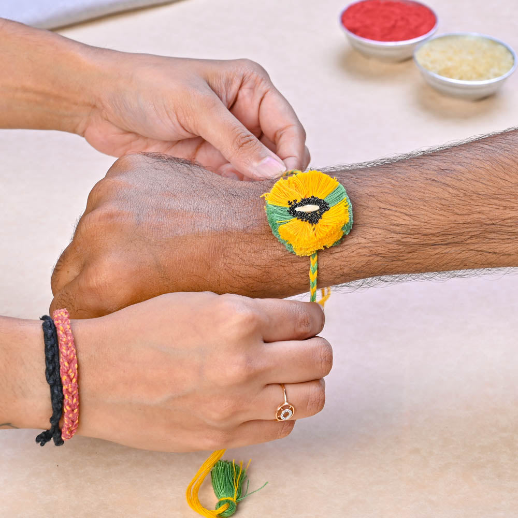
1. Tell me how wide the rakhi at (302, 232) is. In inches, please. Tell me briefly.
Roughly 1.7 inches.
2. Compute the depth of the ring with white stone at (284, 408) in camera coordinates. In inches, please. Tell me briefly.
Depth: 17.3 inches.
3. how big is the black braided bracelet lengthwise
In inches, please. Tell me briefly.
Estimated 2.3 inches.
